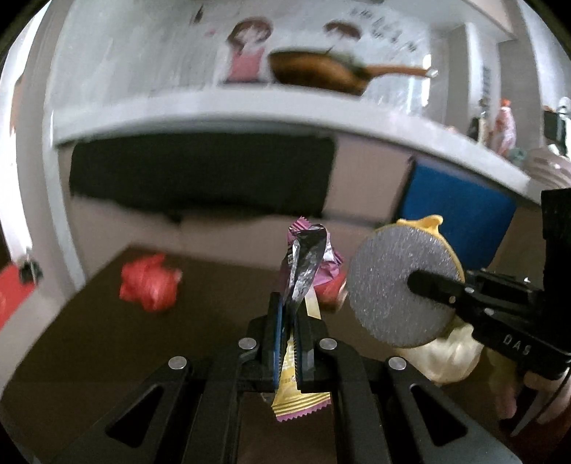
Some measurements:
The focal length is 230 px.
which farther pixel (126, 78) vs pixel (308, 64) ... pixel (126, 78)
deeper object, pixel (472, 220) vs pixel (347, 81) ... pixel (347, 81)
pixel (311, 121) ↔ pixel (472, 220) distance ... 0.42 m
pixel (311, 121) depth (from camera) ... 0.33 m
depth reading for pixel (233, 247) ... 0.47 m
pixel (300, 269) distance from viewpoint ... 0.11 m
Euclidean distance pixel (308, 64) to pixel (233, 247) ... 0.47 m
